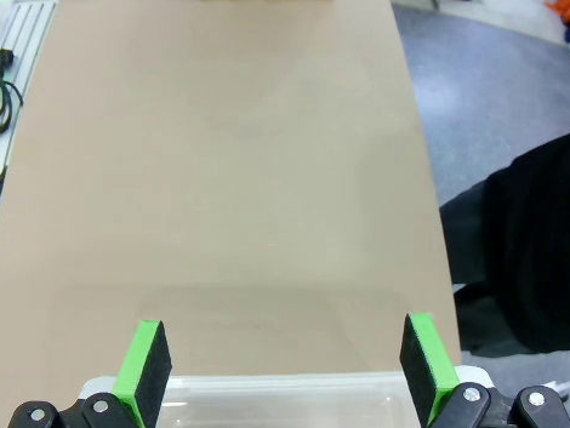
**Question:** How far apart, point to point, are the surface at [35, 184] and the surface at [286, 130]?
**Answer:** Around 0.349 m.

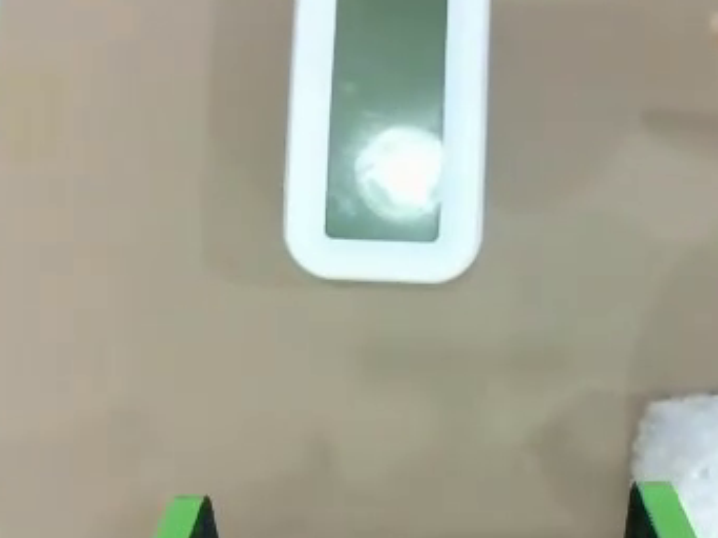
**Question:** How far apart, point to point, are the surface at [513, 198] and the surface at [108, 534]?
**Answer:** Around 0.234 m.

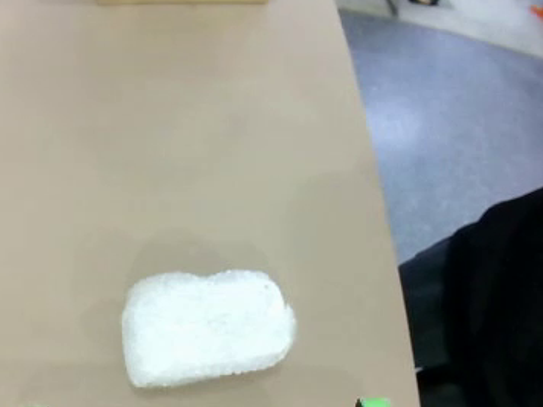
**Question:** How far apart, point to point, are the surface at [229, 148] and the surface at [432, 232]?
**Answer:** Around 1.350 m.

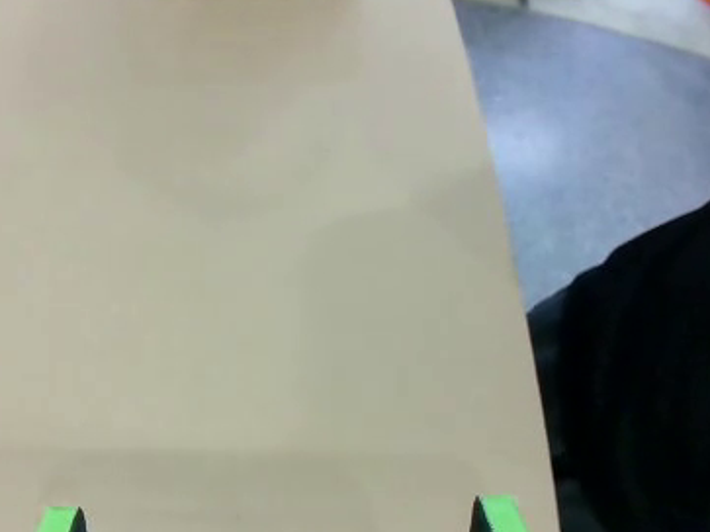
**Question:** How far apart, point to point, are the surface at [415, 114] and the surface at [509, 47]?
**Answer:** Around 1.641 m.

